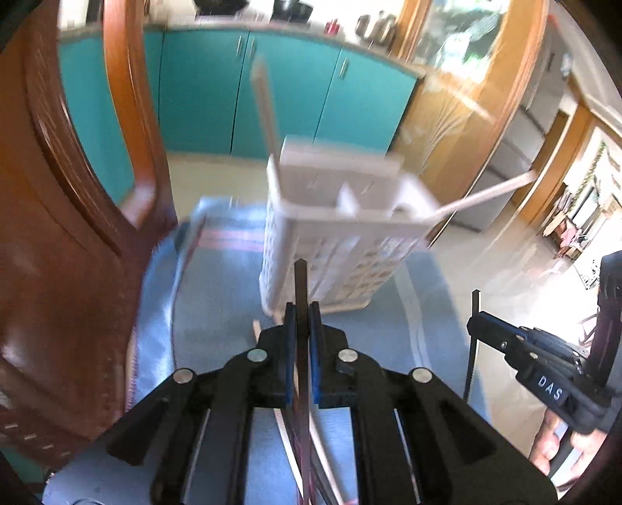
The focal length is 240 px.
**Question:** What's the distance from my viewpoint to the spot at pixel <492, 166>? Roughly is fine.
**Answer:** 1.04 metres

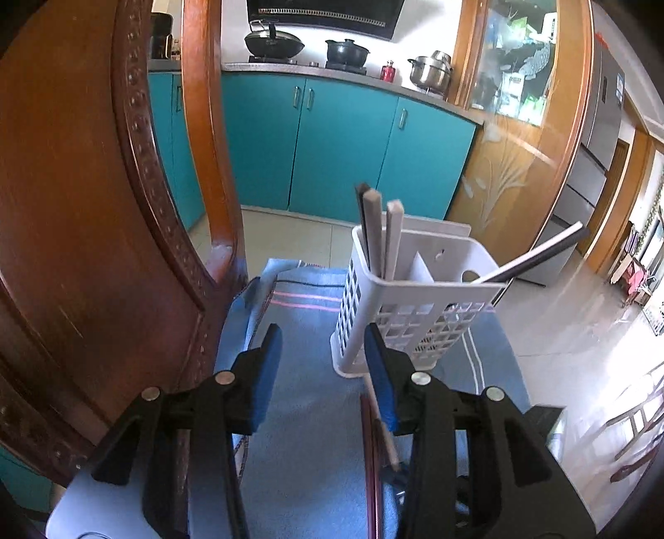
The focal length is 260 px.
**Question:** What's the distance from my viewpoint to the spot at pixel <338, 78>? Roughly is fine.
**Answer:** 0.87 metres

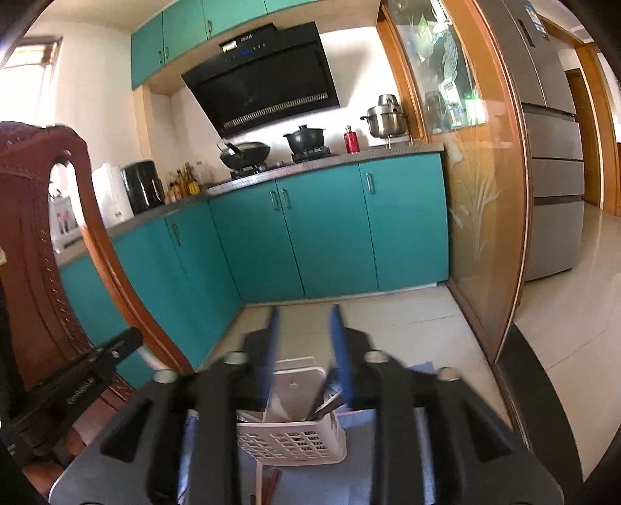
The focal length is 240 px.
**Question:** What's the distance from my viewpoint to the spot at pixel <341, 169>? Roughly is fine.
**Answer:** 1.08 metres

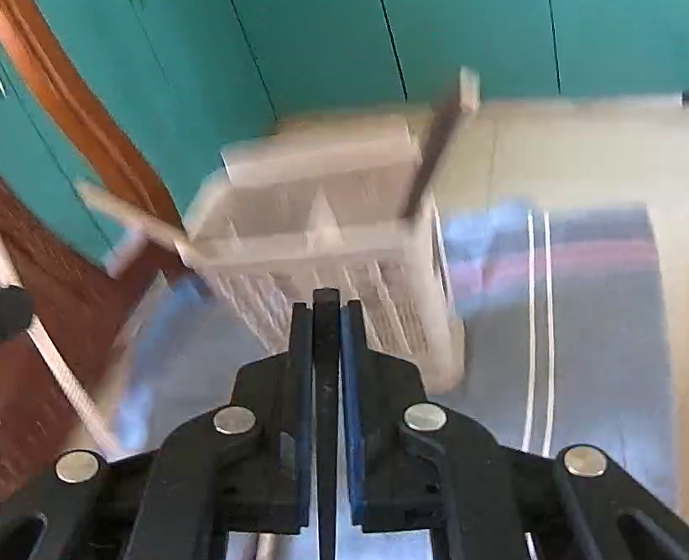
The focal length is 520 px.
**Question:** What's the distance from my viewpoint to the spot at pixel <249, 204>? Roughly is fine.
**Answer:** 0.34 metres

